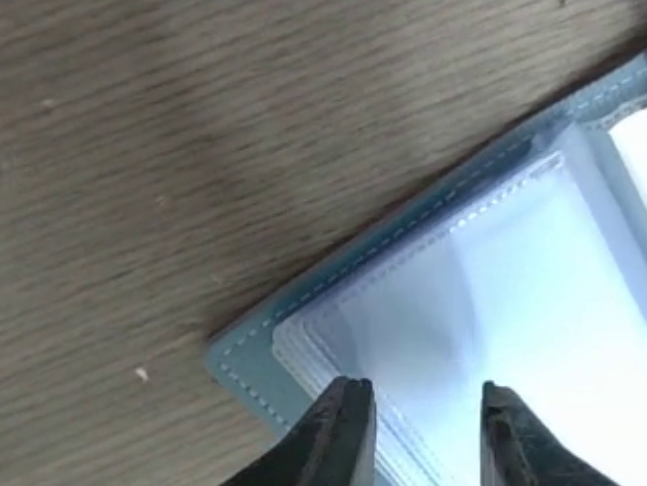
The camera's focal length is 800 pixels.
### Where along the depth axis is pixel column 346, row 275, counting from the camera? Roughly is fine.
Roughly 15 centimeters from the viewpoint.

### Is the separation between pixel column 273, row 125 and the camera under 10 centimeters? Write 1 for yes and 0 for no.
0

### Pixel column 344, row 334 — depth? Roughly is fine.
Roughly 15 centimeters from the viewpoint.

